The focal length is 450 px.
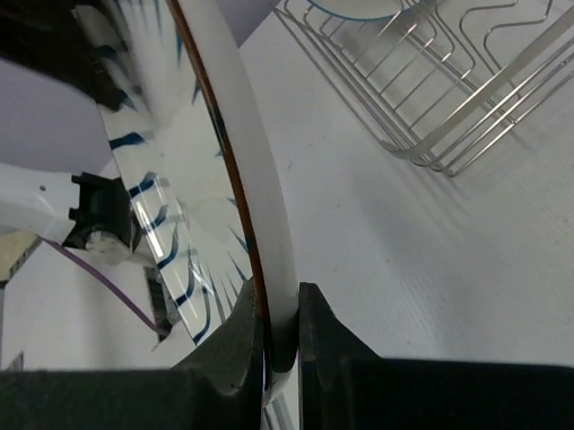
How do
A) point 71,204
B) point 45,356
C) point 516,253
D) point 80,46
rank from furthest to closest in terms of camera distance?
point 45,356
point 71,204
point 516,253
point 80,46

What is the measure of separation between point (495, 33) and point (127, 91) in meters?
0.357

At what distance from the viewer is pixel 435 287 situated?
37.1cm

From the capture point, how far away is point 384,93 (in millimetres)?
470

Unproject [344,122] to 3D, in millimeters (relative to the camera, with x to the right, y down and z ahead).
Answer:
(63, -103, 495)

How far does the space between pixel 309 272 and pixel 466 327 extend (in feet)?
0.550

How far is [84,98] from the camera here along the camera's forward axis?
0.731m

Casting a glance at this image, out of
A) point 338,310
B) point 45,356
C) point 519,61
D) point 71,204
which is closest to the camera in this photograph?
point 519,61

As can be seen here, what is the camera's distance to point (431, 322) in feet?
1.195

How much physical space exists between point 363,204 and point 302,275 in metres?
0.098

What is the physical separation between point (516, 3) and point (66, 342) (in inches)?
31.20

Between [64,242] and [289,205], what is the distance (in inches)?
9.83

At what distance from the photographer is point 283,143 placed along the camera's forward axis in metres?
0.549

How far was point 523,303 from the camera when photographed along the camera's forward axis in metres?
0.325

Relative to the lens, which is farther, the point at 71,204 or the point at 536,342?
the point at 71,204

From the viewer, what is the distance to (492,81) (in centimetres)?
28.0

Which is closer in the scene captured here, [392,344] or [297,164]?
[392,344]

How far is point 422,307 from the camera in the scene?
37.3cm

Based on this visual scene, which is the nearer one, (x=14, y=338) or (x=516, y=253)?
(x=516, y=253)

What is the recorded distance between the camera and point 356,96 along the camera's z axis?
492 mm

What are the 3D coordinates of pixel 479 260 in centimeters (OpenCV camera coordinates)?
(15.5, 3.6, 35.5)

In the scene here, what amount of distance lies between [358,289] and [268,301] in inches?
12.79

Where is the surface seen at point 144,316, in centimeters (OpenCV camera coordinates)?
(-19.8, 14.1, 61.2)
